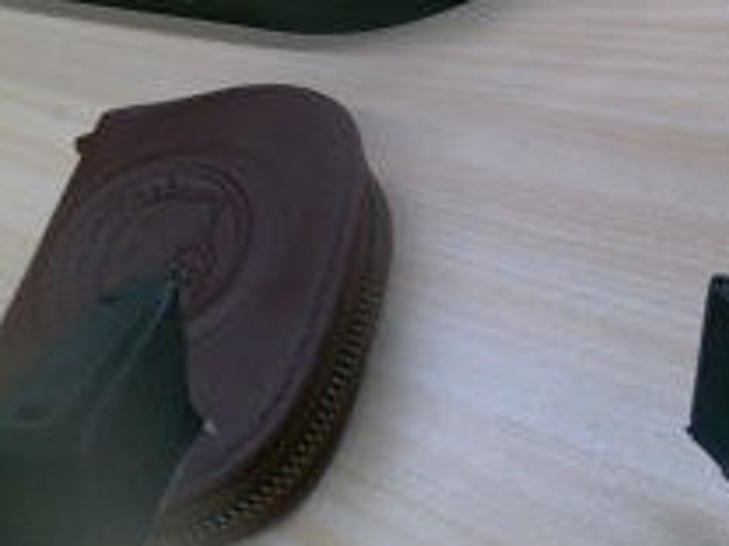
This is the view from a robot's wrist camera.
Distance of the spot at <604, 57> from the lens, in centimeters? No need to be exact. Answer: 20 cm
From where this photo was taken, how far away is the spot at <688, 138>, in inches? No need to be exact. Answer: 7 in
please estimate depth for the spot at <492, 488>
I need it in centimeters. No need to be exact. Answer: 15 cm
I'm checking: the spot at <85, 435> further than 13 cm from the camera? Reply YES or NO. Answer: NO
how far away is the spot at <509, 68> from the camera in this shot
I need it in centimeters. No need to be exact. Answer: 20 cm
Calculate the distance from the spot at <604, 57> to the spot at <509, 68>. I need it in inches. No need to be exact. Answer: 1 in
